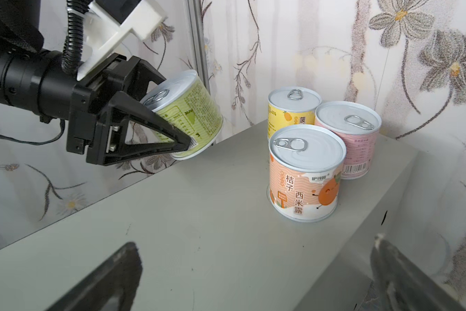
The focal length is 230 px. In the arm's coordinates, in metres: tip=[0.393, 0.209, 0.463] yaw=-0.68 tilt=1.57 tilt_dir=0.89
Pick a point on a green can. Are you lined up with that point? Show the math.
Green can: pixel (188, 110)
Going straight down, the gripper lands: below the image
Offset right in the image ~ -0.064 m
Offset up in the image ~ 0.154 m
Image right, in the arm's axes = (cos(yaw), sin(yaw)) = (cos(-0.68), sin(-0.68)) = (0.778, -0.629)
Image up, in the arm's axes = (-sin(yaw), cos(yaw)) = (0.629, 0.778)
Move = offset right * image right + offset up * image up = -0.064 * (0.778, -0.629) + 0.154 * (0.629, 0.778) = (0.047, 0.160) m
Target = tip + move = (0.393, 0.209) + (0.047, 0.160) = (0.440, 0.369) m
Length of the move = sqrt(0.047**2 + 0.160**2) = 0.167 m
Lined up (within 0.02 m)? 0.167 >= 0.02, so no
